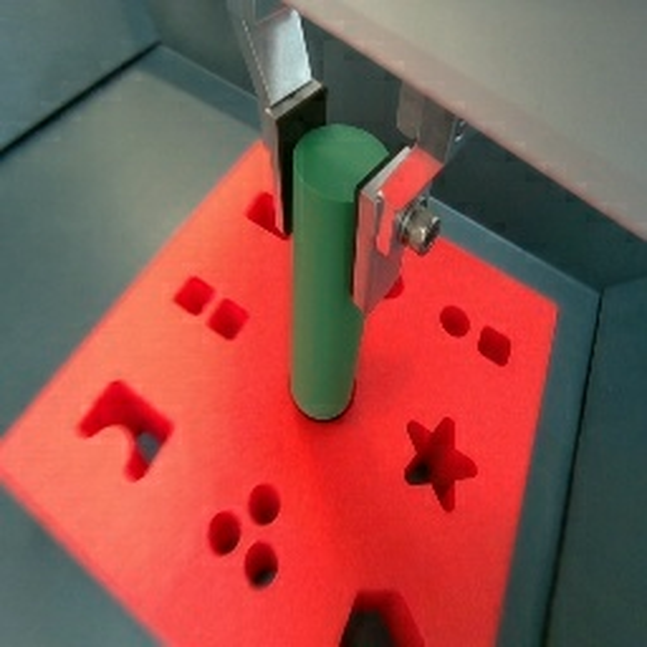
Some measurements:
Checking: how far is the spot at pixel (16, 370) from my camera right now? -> 26.2 centimetres, roughly.
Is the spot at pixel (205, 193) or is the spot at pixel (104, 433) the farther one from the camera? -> The spot at pixel (205, 193) is the more distant one.
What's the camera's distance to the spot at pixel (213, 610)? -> 16.4 centimetres, roughly.
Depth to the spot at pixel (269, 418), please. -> The depth is 20.4 centimetres.
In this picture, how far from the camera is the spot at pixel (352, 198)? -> 11.8 centimetres.
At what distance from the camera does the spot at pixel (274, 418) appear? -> The spot at pixel (274, 418) sits about 20.4 centimetres away.
